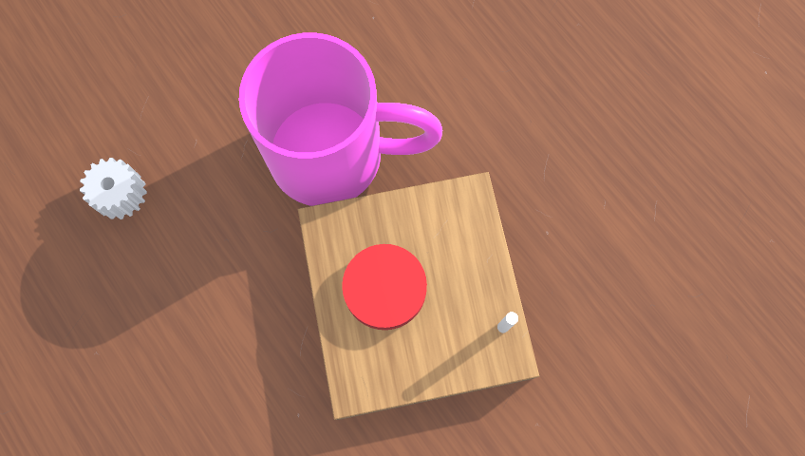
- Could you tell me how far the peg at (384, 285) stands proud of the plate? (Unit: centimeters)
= 1.1
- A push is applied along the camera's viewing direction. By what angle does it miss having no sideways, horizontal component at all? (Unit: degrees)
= 15
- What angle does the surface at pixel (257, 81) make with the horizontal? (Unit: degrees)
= 90
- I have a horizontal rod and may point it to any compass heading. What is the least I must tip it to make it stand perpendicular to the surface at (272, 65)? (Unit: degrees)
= 0
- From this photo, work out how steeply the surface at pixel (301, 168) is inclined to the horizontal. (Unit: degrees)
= 90
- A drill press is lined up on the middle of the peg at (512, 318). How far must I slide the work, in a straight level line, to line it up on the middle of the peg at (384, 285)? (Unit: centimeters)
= 7.0
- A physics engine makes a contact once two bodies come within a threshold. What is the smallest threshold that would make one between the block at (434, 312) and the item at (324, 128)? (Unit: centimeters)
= 0.4
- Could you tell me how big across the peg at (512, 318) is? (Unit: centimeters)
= 0.6
